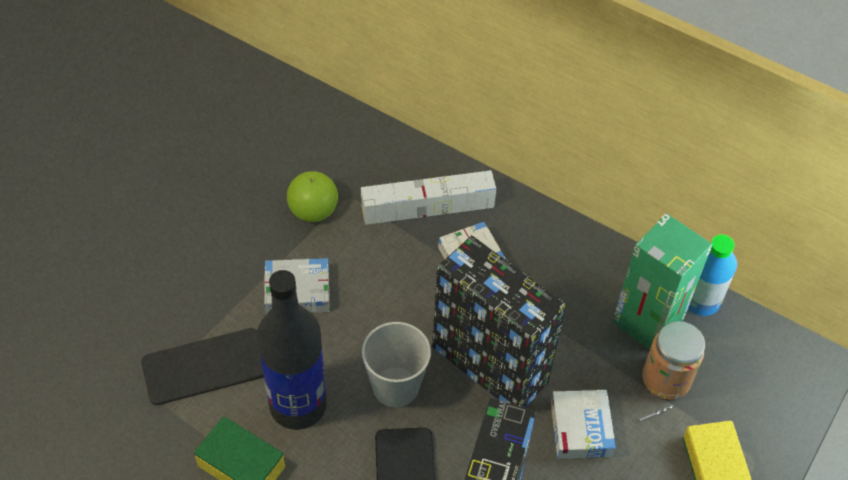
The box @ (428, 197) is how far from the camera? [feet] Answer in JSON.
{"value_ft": 5.8}
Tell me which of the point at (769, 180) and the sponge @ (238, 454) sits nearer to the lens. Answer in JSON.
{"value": "sponge @ (238, 454)"}
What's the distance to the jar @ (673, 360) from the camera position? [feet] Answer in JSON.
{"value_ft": 5.1}
